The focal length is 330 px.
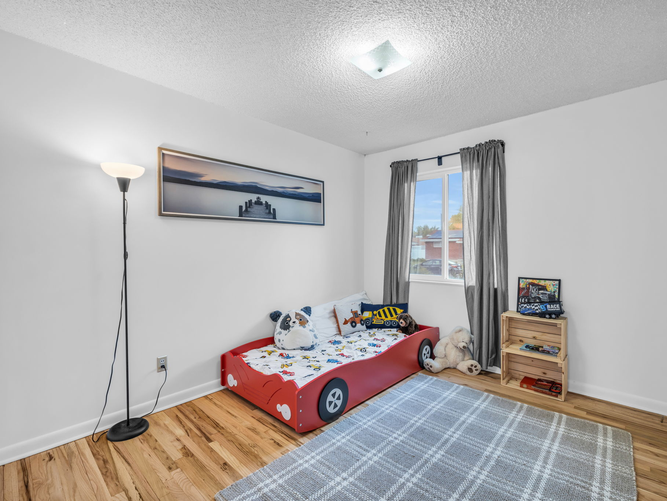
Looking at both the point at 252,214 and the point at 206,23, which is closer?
the point at 206,23

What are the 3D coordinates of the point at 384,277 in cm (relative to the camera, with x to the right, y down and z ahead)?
(64, 34, 400)

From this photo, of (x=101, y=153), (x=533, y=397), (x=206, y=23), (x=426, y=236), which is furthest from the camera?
(x=426, y=236)

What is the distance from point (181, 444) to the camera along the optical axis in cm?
206

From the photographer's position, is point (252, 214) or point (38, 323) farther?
point (252, 214)

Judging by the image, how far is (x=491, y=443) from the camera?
6.67 feet

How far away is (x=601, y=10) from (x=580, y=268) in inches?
73.9

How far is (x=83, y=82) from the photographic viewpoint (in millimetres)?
2157

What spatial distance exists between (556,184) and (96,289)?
369cm

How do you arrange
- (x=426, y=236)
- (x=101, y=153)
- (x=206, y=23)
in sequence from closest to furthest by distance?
(x=206, y=23) → (x=101, y=153) → (x=426, y=236)

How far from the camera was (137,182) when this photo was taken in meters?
2.38

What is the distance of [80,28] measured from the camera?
1.85 metres

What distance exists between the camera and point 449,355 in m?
3.28

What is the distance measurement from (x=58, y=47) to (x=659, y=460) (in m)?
4.34

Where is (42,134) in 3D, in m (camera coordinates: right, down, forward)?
(-1.76, -0.70, 2.02)

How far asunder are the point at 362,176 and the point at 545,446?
3317 millimetres

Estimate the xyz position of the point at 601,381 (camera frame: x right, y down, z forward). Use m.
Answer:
(2.19, 1.06, 2.61)

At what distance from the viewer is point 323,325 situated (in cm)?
345

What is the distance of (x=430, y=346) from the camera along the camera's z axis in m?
3.42

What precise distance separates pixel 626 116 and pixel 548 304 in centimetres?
158

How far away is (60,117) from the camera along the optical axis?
2078mm

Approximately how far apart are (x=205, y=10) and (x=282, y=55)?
51 centimetres

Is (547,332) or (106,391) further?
(547,332)
